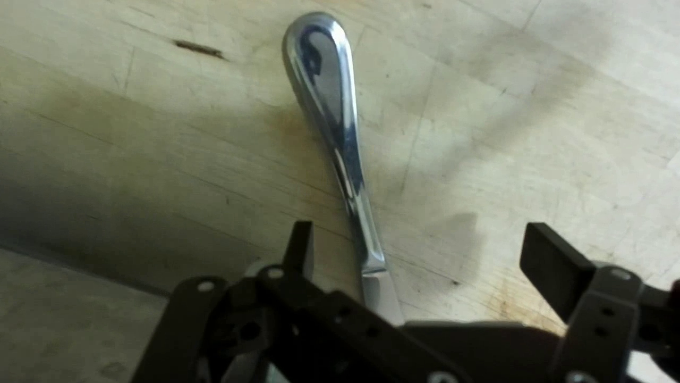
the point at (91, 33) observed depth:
162 mm
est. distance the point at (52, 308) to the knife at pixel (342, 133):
120 mm
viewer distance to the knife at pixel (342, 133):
170 mm
